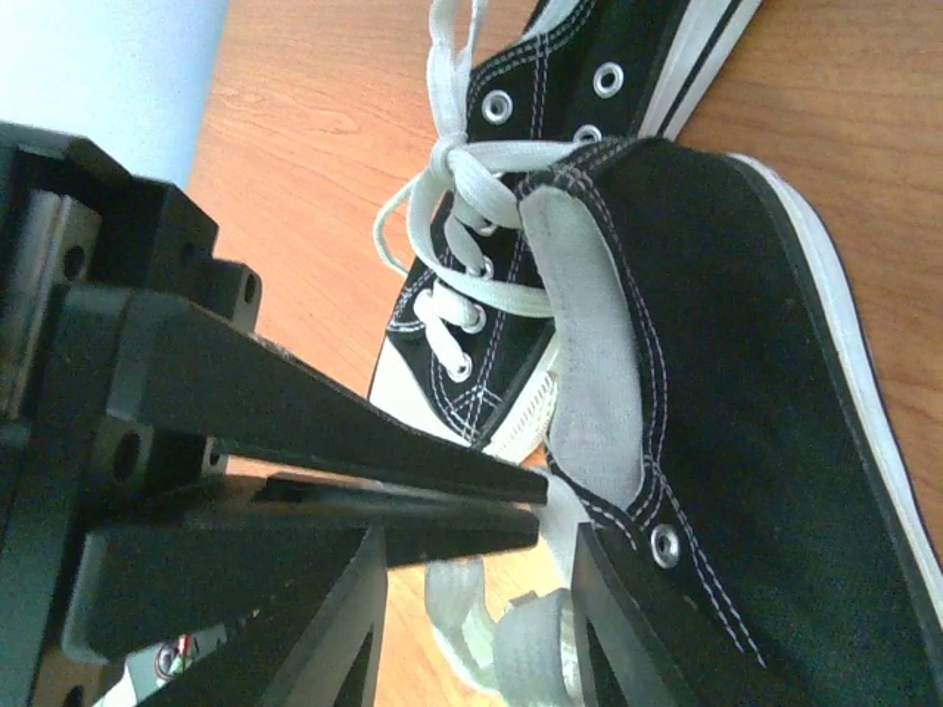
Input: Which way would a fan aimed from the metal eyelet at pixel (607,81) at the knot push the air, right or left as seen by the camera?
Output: left
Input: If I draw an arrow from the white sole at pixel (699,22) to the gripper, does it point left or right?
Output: left
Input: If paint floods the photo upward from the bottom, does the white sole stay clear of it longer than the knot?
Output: yes
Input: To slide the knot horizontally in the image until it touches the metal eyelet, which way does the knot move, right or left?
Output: right
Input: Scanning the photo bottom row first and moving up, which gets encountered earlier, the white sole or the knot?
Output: the knot
